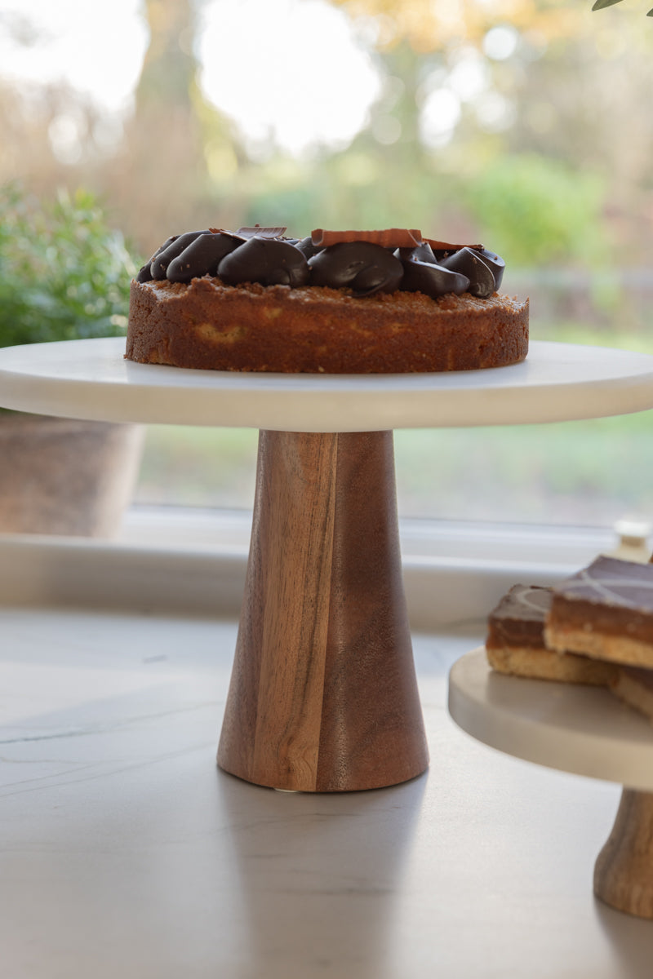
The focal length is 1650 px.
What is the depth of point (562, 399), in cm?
71.1
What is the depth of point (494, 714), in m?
0.68
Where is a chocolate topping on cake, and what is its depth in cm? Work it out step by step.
Pixel: (330, 263)
Edges: (153, 254), (504, 265)
Apparent size = √((504 − 153)² + (265 − 254)²) = 351 px
Actual size ≈ 17.0 cm
Distance from the camera = focal length × actual size / apparent size = 1650 × 17.0 / 351 = 79.9 cm
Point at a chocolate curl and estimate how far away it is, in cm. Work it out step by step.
Pixel: (369, 236)
Edges: (310, 236), (421, 236)
Apparent size = 421 − 310 = 111 px
Actual size ≈ 5.4 cm
Distance from the camera = focal length × actual size / apparent size = 1650 × 5.4 / 111 = 80.3 cm
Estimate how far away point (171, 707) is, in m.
1.03
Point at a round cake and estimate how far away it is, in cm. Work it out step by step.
Pixel: (322, 304)
Edges: (131, 299), (528, 310)
Apparent size = √((528 − 131)² + (310 − 299)²) = 397 px
Actual size ≈ 19.0 cm
Distance from the camera = focal length × actual size / apparent size = 1650 × 19.0 / 397 = 79.0 cm
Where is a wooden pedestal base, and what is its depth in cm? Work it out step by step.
Pixel: (323, 625)
Edges: (323, 789), (329, 434)
Apparent size = √((329 − 323)² + (789 − 434)²) = 355 px
Actual size ≈ 18.9 cm
Distance from the camera = focal length × actual size / apparent size = 1650 × 18.9 / 355 = 87.8 cm
